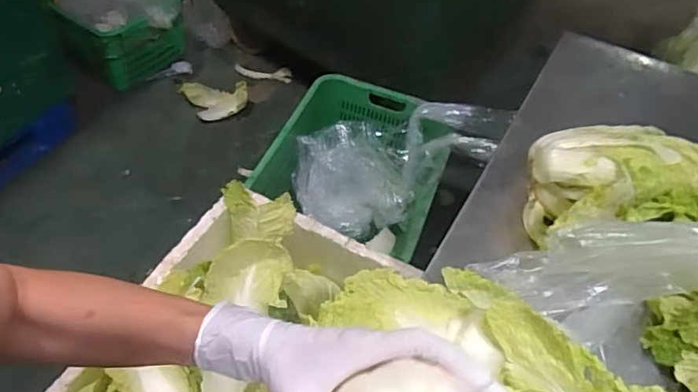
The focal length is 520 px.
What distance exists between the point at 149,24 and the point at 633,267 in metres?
1.67

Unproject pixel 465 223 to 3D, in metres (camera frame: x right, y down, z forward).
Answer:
(0.154, 0.037, 0.745)

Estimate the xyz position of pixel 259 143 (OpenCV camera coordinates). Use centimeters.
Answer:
(-31.8, -18.5, 179.6)

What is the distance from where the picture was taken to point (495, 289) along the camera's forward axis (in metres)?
0.63

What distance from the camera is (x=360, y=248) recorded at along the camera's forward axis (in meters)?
0.93

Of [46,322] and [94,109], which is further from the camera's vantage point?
[94,109]

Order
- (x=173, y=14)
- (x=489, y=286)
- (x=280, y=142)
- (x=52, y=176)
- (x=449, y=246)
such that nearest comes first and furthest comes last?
(x=489, y=286) → (x=449, y=246) → (x=280, y=142) → (x=52, y=176) → (x=173, y=14)

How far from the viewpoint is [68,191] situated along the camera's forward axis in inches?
61.65

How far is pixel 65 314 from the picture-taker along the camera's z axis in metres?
0.35

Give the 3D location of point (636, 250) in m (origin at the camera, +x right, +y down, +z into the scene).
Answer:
(0.288, 0.055, 0.586)

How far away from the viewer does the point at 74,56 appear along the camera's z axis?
160.2 cm

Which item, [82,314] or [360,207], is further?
[360,207]

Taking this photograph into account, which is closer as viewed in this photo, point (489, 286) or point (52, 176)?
point (489, 286)

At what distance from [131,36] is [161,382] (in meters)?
1.37

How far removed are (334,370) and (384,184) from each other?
3.719ft

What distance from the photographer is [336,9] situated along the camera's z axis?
1.76 m

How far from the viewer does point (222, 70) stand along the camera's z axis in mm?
2030

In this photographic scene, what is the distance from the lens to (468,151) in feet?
4.52

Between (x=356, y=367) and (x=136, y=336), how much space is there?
6.35 inches

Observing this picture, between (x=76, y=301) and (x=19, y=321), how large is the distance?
0.136 feet

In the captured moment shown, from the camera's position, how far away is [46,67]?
1.50 meters

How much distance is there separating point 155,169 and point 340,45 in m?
0.79

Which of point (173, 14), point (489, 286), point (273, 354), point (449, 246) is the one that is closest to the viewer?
point (273, 354)
